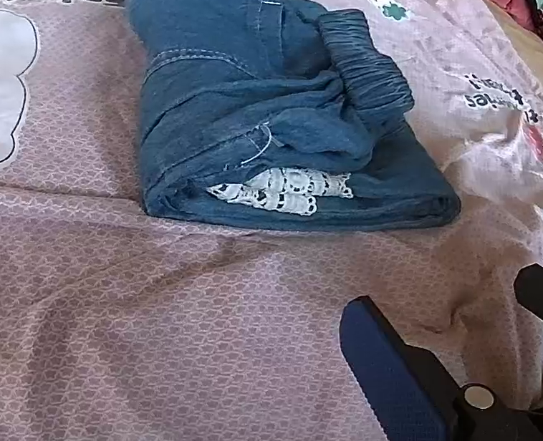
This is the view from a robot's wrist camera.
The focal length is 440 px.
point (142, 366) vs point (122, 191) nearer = point (142, 366)
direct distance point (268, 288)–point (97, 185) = 8.6 cm
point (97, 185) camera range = 17.7 cm
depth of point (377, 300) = 20.8 cm
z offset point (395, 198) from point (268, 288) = 4.3 cm
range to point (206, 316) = 16.7 cm
